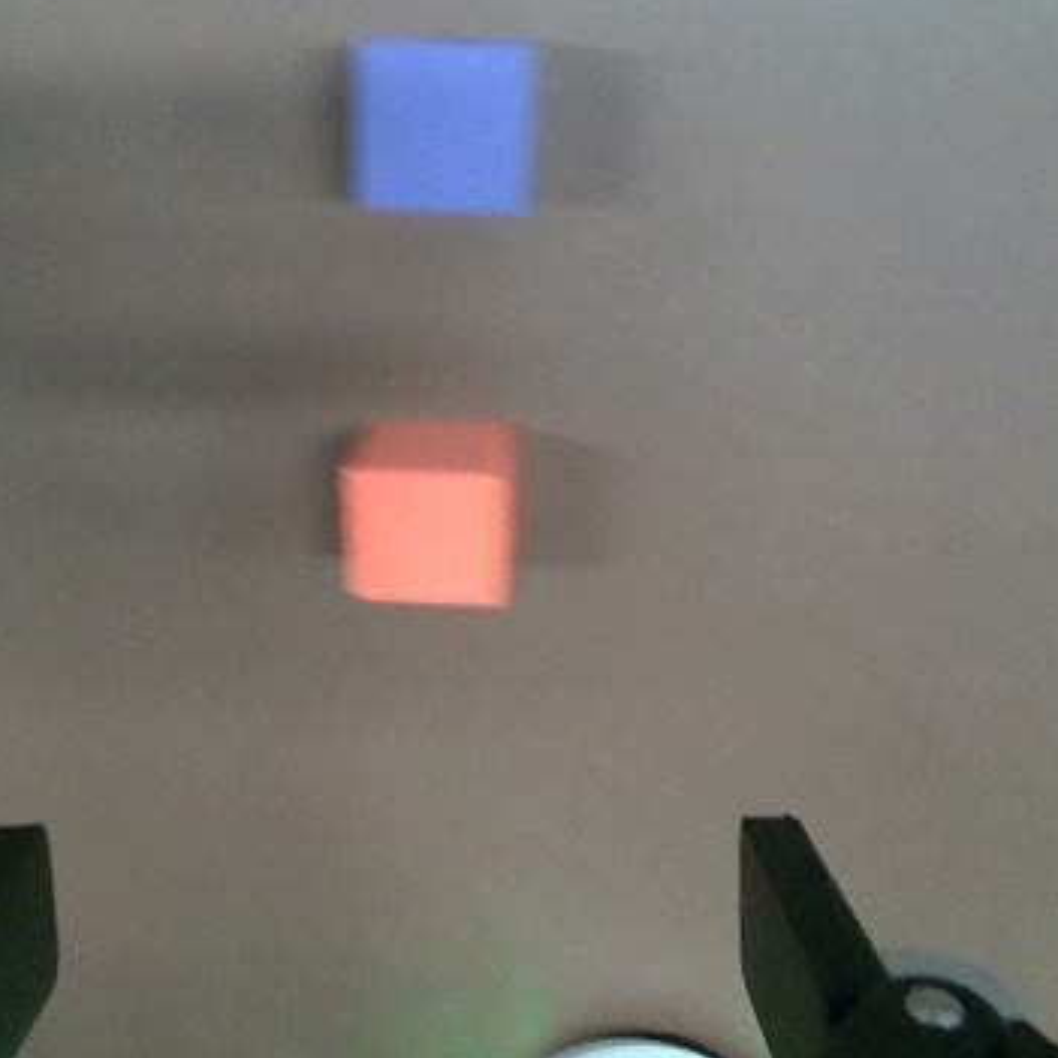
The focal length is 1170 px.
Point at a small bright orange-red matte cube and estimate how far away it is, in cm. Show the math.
Pixel: (423, 483)
Endpoints: (429, 420), (429, 604)
Apparent span = 604 - 420 = 184 px
Actual span ≈ 8.2 cm
Distance from the camera = focal length * actual span / apparent span = 1170 * 8.2 / 184 = 52.1 cm
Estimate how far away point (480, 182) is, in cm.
43.3
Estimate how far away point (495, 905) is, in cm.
63.9
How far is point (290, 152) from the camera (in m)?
0.494
